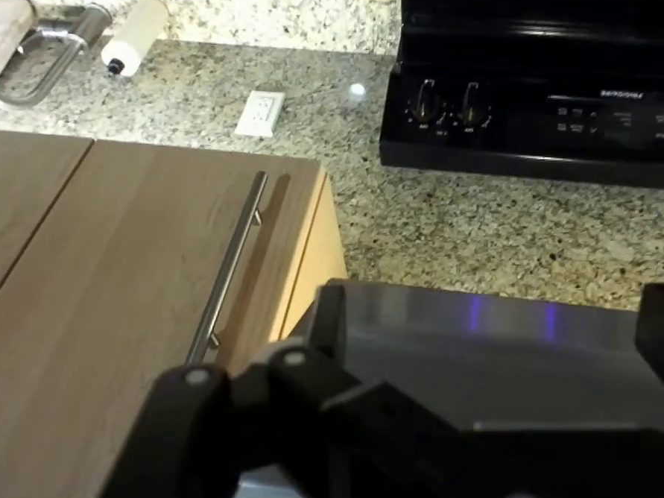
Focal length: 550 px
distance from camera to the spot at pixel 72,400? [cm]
About 45.6 cm.
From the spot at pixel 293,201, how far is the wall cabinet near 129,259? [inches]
It's about 6.5 in.
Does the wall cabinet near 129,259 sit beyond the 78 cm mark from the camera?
No
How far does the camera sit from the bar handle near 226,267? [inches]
That's 19.1 in.
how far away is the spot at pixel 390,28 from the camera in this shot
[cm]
106.7 cm from the camera.
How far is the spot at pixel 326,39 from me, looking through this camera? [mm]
Approximately 1112 mm.
